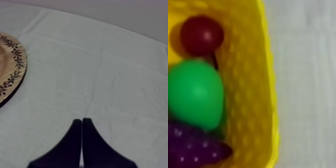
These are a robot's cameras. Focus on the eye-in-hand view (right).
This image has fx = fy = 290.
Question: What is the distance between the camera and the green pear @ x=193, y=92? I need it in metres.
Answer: 0.273 m

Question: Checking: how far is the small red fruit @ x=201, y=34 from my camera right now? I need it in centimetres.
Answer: 30.5 cm

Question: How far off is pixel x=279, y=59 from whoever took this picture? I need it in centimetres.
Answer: 37.0 cm

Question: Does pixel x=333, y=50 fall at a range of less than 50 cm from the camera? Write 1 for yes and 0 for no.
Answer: 1

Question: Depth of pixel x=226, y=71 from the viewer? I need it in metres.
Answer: 0.314 m

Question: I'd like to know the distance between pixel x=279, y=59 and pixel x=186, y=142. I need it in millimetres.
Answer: 170 mm

